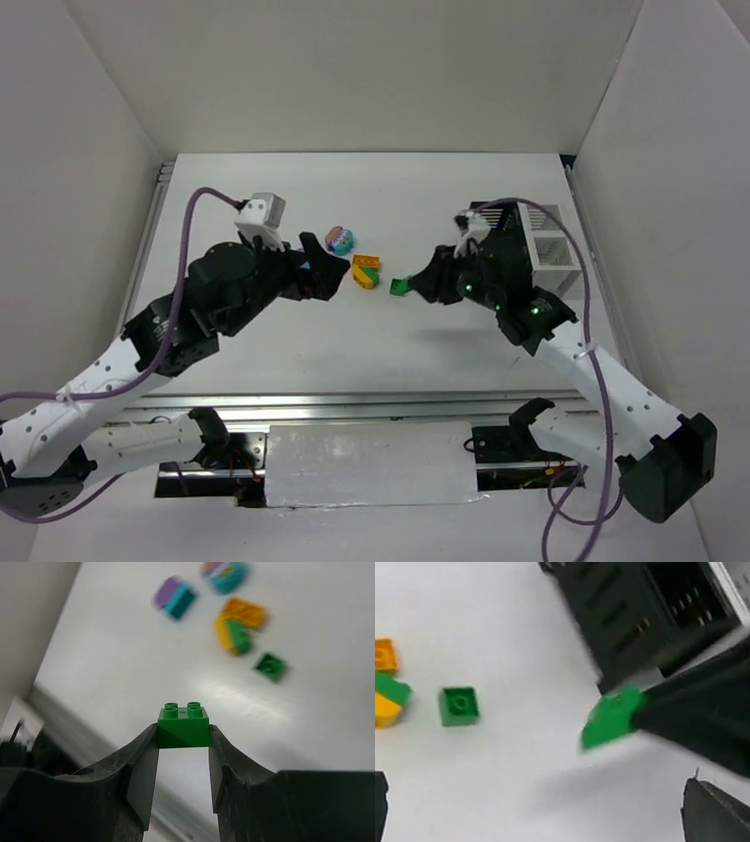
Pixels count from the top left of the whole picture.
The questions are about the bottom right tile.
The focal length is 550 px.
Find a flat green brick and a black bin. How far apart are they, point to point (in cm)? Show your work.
Flat green brick: pixel (459, 706), depth ≈ 52.3 cm
Black bin: pixel (644, 583), depth ≈ 52.3 cm
Gap in the image plane ≈ 21.2 cm
Depth gap = 52.3 - 52.3 = 0.0 cm
Total distance = √(gap in the image plane² + depth gap²) = √(21.2² + 0.0²) = 21.2 cm
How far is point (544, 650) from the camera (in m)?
0.61
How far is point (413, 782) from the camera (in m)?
0.49
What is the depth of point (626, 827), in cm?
56.8
